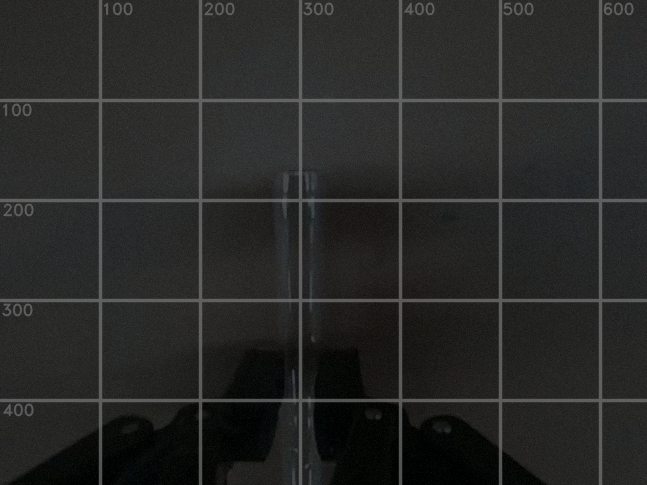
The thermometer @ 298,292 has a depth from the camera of 0.176 m.
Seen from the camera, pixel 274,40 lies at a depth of 0.158 m.
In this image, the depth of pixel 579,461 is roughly 0.189 m.
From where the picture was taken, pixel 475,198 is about 0.168 m away.
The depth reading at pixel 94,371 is 0.184 m.
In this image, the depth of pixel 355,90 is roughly 0.161 m.
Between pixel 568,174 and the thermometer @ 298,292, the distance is 0.127 m.
